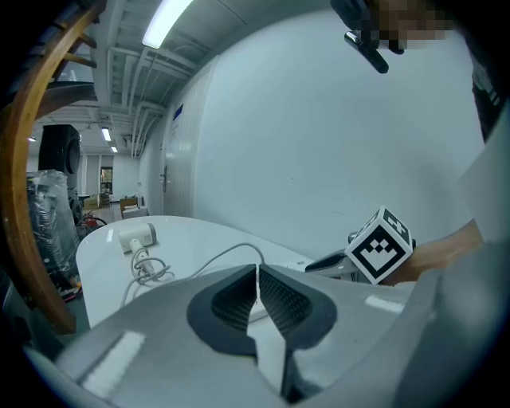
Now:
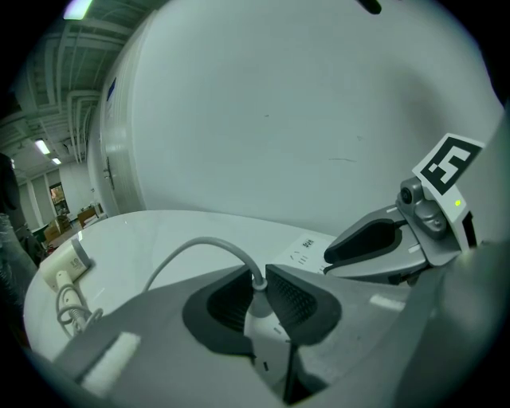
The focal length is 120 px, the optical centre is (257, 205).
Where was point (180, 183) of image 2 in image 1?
[227, 206]
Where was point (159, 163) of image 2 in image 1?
[215, 188]
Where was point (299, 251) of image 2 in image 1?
[293, 265]
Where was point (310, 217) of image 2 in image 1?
[312, 249]
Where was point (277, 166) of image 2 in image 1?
[294, 211]
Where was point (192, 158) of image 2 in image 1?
[240, 192]
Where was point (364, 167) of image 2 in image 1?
[354, 220]
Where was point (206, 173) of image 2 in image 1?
[248, 205]
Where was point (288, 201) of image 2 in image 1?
[298, 235]
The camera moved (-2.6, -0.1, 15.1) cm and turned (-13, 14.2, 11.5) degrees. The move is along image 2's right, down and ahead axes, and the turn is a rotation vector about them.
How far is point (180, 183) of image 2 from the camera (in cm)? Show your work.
Same point in image 1: (227, 206)
Lens distortion: too large to triangulate
Depth ≈ 37.7 cm
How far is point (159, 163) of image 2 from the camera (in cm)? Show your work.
Same point in image 1: (215, 188)
Lens distortion: too large to triangulate
Depth ≈ 38.1 cm
